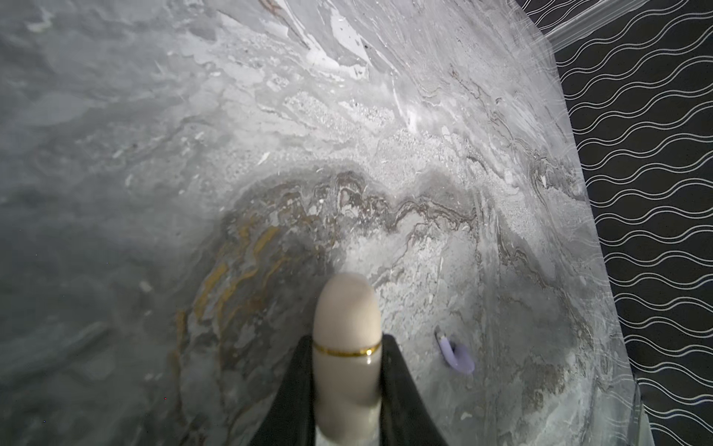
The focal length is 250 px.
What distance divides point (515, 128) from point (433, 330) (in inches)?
11.51

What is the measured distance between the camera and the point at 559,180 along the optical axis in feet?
1.383

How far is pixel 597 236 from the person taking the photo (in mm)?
535

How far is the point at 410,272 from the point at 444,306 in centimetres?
4.1

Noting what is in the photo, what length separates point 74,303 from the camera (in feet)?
0.232

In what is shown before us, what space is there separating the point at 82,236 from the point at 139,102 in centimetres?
4.5

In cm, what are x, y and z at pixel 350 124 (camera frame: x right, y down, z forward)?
(0.0, -4.7, 14.8)

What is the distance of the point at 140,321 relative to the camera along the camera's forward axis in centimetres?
7.9

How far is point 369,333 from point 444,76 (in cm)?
23.3

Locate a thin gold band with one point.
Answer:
[342,354]

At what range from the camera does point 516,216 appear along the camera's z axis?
0.280 metres

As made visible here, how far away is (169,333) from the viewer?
0.082 metres

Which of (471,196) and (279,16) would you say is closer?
(279,16)

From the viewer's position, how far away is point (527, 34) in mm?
466

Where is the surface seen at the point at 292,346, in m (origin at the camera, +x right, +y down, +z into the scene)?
(-0.025, 0.055, 0.106)

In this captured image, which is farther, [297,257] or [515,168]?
[515,168]

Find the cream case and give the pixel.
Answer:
[346, 309]

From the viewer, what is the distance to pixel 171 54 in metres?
0.096

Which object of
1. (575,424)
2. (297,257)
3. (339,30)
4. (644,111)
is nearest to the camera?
(297,257)
